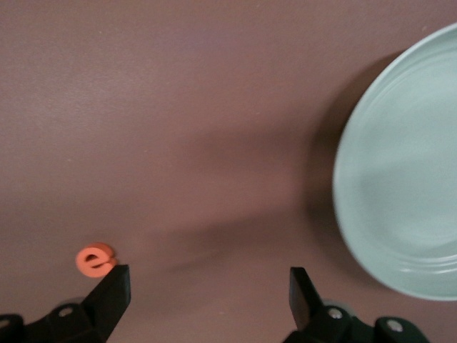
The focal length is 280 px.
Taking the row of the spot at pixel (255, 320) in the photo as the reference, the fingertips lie above it.
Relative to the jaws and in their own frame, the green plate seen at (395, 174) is 137 mm to the right, 53 mm up and 50 mm forward.
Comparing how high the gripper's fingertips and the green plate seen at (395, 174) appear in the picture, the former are lower.
